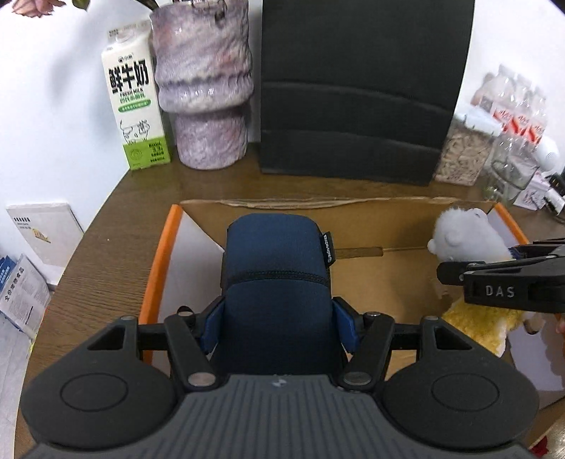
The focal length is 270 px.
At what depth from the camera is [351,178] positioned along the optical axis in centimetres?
36.5

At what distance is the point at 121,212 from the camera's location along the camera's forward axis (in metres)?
0.31

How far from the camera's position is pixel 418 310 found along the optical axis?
0.22m

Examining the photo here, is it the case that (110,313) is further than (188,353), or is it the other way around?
(110,313)

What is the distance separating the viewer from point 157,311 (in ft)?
0.46

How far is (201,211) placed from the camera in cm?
21.4

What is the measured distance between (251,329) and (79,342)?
0.20m

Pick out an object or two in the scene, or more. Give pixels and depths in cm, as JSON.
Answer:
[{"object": "open cardboard box", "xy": [389, 283], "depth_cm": 23.7}]

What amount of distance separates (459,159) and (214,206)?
363 mm

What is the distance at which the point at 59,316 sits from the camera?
7.66 inches

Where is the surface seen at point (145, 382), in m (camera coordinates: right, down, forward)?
(-0.033, 0.037, 0.050)

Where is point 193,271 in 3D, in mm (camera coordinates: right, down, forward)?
(-68, 32, 194)

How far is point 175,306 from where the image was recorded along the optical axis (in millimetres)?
160

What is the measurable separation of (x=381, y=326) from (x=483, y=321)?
0.403 feet

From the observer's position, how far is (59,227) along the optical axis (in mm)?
624

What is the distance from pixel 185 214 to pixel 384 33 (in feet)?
0.95

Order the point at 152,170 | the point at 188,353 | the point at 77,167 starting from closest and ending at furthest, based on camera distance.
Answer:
1. the point at 188,353
2. the point at 152,170
3. the point at 77,167

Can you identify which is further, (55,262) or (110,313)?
(55,262)
